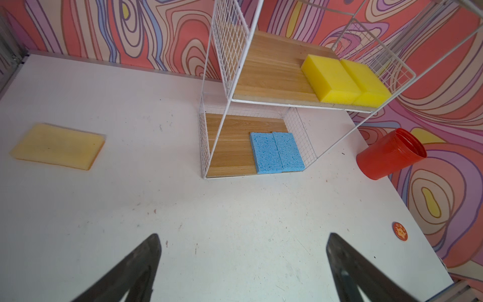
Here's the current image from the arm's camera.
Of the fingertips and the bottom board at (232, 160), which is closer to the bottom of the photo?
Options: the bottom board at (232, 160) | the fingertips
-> the fingertips
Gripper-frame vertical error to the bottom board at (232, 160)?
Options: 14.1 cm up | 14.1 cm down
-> 14.1 cm down
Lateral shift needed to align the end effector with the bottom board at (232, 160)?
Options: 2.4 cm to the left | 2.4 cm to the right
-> 2.4 cm to the left
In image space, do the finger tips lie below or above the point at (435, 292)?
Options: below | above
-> above
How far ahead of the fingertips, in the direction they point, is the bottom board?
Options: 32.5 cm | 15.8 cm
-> 32.5 cm
